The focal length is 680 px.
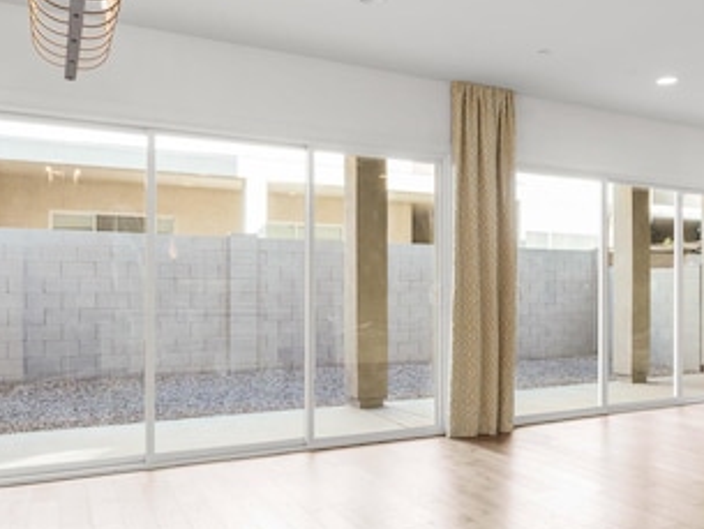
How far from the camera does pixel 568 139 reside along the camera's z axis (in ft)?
20.2

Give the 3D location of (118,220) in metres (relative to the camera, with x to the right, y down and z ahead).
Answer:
(-1.54, -0.29, 4.82)

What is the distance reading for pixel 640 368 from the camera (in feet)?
22.7

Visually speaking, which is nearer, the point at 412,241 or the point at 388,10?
the point at 388,10

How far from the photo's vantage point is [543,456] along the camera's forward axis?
474 cm

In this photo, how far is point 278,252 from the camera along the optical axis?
5.23 meters

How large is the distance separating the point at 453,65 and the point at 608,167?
6.95ft

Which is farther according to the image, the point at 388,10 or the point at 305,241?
the point at 305,241

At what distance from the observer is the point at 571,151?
20.2 ft

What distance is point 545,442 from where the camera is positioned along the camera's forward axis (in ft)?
17.0

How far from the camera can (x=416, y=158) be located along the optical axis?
18.4ft

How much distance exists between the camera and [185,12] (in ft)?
14.6

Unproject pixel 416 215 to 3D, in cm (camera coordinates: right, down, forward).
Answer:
(57, -40, 570)

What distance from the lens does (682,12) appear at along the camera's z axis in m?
4.06

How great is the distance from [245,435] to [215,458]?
341 millimetres

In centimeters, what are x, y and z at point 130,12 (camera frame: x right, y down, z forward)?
(-136, -157, 450)

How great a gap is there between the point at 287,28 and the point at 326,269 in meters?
1.77

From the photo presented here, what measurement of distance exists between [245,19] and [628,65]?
9.42 ft

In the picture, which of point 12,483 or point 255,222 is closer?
point 12,483

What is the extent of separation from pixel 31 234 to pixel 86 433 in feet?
4.52

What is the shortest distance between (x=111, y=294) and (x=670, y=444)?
14.0ft
